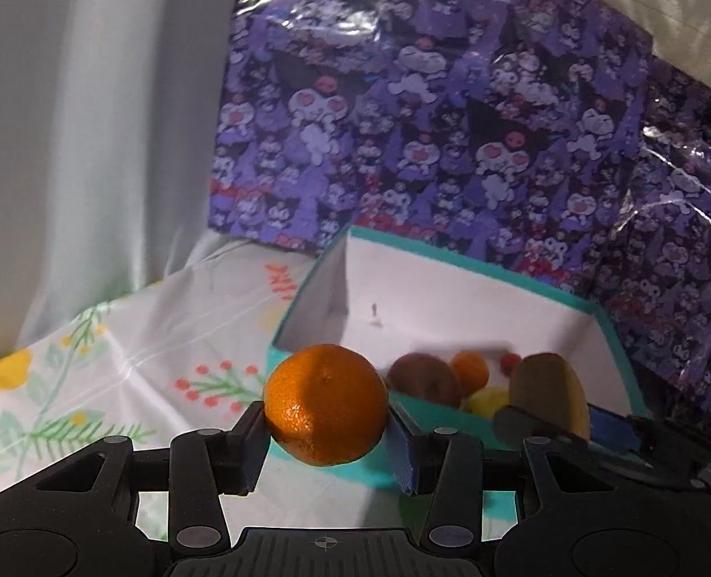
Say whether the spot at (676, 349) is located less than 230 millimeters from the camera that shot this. no
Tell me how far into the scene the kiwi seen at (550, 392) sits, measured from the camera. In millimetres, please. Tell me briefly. 185 millimeters or so.
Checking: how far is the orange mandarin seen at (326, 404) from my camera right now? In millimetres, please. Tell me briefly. 127 millimeters.
